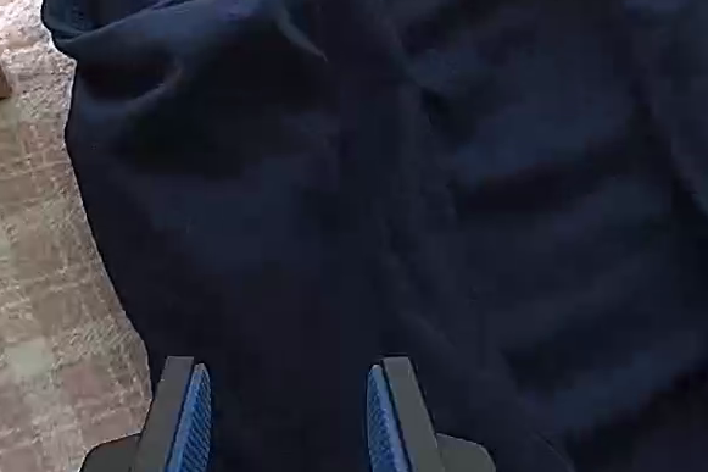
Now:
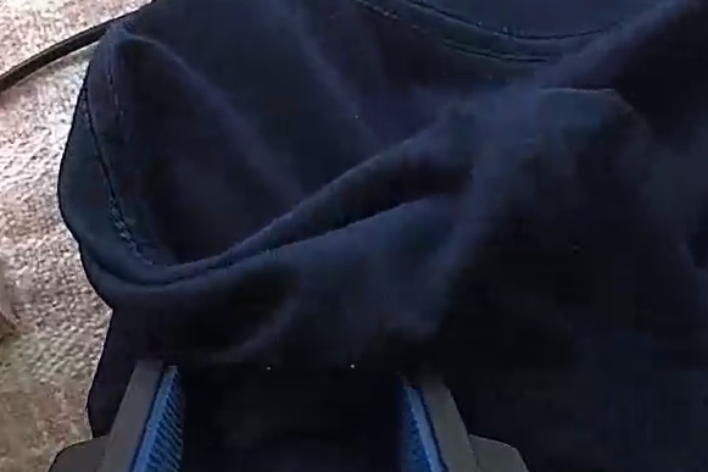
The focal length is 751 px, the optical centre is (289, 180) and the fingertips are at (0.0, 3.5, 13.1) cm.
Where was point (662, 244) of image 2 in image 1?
[370, 22]
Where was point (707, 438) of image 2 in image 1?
[422, 144]
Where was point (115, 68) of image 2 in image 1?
out of view
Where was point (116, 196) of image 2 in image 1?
[71, 5]
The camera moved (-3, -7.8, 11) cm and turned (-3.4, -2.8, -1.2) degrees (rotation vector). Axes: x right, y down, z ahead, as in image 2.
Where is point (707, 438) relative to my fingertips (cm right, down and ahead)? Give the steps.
Match in image 1: (422, 144)
Lens distortion: too large to triangulate
Depth ~ 12.4 cm
Right of the camera ~ 8.2 cm
Down from the camera ~ 5.0 cm
From the fingertips = (right, down, depth) - fingertips = (8.2, 5.0, 12.4) - (0.0, 3.5, 13.1) = (8.2, 1.5, -0.7) cm
Between the fingers? no
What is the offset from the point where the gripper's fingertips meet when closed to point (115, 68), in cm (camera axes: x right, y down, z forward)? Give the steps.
Match in image 1: out of view, so can't triangulate
Depth ~ 13.6 cm
Right of the camera = (x - centre x) * depth / focal length = (115 - 289) * 13.6 / 751 = -3.2 cm
Down from the camera = (y - centre y) * depth / focal length = (68 - 180) * 13.6 / 751 = -2.0 cm
From the fingertips = (right, down, depth) - fingertips = (-3.2, -2.0, 13.6) - (0.0, 3.5, 13.1) = (-3.2, -5.5, 0.5) cm
Between the fingers? no
